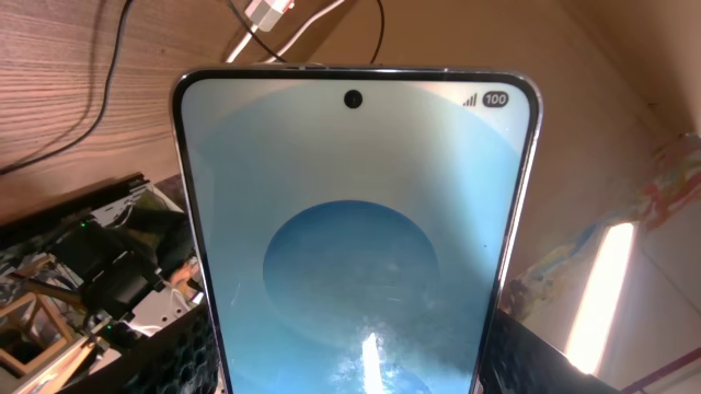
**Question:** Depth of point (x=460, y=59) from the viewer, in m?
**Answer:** 0.806m

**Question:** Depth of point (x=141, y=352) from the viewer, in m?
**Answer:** 0.065m

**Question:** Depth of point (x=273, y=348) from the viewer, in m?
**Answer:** 0.090m

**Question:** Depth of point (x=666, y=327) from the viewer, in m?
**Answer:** 2.851m

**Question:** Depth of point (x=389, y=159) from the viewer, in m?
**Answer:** 0.072m

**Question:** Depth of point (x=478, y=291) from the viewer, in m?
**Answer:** 0.083m

